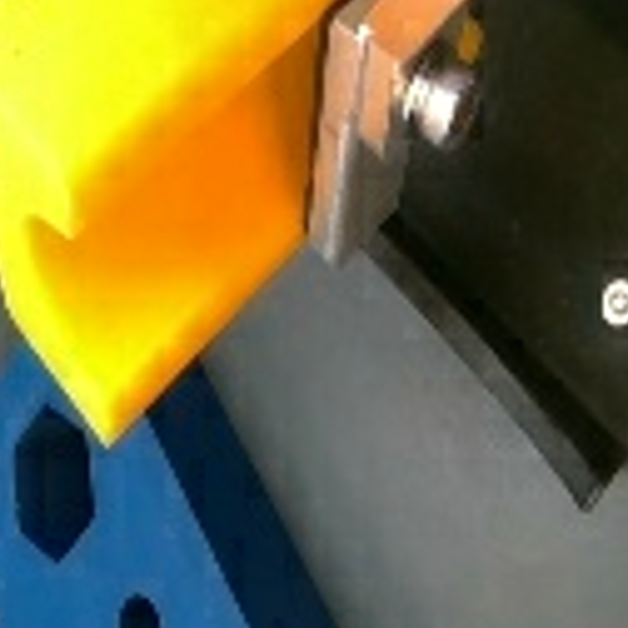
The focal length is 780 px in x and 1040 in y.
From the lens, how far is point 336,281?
29.0 centimetres

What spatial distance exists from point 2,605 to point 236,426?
0.10m

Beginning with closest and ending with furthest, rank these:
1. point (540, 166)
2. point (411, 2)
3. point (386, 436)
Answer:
point (411, 2)
point (540, 166)
point (386, 436)

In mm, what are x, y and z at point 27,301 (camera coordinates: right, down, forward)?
(-47, -2, 124)

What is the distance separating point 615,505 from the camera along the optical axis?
0.814 feet

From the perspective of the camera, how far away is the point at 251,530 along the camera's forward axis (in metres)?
0.28

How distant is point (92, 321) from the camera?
0.395 feet

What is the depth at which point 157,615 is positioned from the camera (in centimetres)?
28.4

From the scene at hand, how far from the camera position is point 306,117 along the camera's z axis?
138mm

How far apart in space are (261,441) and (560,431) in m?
0.14

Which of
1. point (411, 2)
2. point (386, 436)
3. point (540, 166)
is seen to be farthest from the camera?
point (386, 436)

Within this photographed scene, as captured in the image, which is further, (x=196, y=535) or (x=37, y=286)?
(x=196, y=535)

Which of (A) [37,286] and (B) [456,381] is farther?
(B) [456,381]

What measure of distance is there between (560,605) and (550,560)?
1.1 centimetres

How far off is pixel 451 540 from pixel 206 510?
0.271ft

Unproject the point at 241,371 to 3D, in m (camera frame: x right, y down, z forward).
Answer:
(-0.029, 0.017, 0.306)

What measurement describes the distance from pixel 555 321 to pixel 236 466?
120 millimetres

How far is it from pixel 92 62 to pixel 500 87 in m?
0.18

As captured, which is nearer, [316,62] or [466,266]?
[316,62]

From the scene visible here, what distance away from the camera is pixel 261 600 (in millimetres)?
258

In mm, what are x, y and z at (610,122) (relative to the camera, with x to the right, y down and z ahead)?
(89, -44, 245)

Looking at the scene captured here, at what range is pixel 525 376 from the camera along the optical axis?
0.697 feet

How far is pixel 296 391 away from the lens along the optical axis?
296 mm
